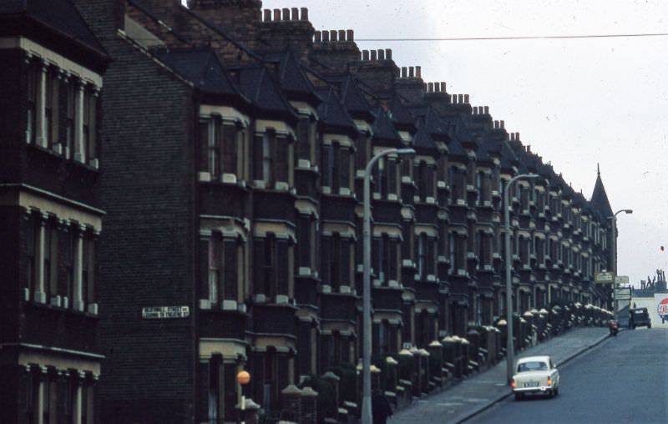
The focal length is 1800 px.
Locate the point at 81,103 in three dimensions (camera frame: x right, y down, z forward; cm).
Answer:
(-638, -273, 4550)

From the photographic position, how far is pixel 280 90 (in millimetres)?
61094

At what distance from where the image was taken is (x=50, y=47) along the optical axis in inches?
1710

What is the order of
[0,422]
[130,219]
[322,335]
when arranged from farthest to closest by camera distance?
[322,335]
[130,219]
[0,422]

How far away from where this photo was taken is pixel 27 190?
41500mm

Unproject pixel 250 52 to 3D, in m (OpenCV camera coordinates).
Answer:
(-2.93, -5.65, 63.59)

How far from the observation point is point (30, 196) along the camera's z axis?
1645 inches

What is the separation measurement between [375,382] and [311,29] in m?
16.1

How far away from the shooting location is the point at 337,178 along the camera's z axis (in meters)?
69.5

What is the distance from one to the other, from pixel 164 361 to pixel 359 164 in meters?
20.7

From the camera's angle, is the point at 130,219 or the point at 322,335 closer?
the point at 130,219

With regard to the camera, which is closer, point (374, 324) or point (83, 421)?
point (83, 421)

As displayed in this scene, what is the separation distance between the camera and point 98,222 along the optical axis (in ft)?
153

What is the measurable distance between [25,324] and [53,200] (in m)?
3.34

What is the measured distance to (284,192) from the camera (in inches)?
2377

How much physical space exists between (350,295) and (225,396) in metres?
15.3

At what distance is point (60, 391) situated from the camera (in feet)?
144

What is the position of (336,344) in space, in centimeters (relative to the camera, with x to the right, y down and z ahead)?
(11, 508, 6906)

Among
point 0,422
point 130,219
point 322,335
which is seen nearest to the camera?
point 0,422

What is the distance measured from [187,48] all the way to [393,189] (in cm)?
2229

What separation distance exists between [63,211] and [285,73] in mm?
21859

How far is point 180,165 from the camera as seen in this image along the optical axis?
55125mm

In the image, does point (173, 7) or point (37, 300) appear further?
point (173, 7)
